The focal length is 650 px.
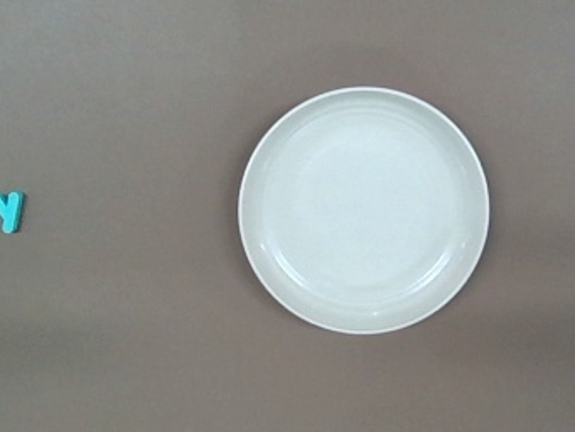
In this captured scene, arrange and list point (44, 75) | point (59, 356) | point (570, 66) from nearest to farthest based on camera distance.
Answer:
point (570, 66)
point (44, 75)
point (59, 356)

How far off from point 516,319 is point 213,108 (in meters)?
0.31

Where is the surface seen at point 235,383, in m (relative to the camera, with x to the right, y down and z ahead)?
(-0.044, 0.146, 0.573)

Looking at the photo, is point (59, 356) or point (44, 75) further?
point (59, 356)

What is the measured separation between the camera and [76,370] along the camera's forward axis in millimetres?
583

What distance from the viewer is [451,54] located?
1.662ft

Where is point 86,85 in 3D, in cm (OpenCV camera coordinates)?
(-15.7, -10.3, 53.5)

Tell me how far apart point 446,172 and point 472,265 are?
0.255ft

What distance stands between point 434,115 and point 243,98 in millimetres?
151

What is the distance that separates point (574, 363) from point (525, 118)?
21.8 centimetres

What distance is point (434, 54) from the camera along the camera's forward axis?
0.51 m

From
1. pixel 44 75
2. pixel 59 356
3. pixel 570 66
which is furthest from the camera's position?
pixel 59 356

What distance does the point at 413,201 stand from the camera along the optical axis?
52.6 centimetres

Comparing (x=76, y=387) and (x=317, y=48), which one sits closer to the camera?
(x=317, y=48)

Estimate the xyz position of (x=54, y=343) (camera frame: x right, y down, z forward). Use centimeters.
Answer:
(-19.8, 10.9, 58.0)

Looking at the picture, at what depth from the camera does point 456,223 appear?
0.52 metres

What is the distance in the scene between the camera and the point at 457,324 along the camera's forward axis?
54.7cm

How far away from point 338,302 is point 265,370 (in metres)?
0.09

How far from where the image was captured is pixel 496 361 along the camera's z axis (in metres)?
0.55

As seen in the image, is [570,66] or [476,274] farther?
[476,274]

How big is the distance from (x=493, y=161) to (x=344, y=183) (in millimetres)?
123

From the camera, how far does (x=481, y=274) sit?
537 millimetres

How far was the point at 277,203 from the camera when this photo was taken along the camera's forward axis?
1.746ft
